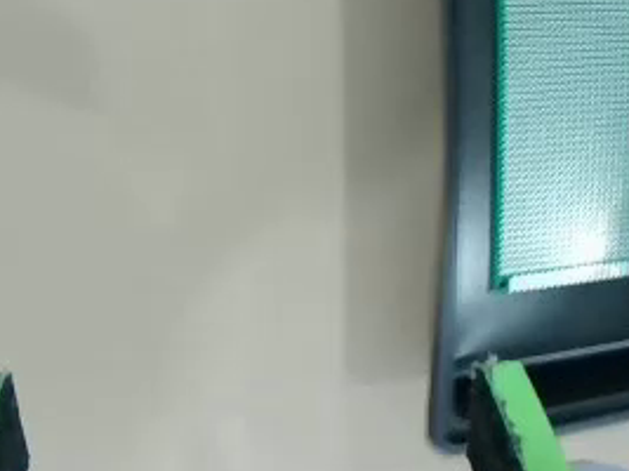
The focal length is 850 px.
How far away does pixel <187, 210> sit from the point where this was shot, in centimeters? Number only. 25.7
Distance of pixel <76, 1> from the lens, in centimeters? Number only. 23.2
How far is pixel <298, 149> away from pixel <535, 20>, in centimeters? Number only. 8.7
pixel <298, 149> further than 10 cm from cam Yes
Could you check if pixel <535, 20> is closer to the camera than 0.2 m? No
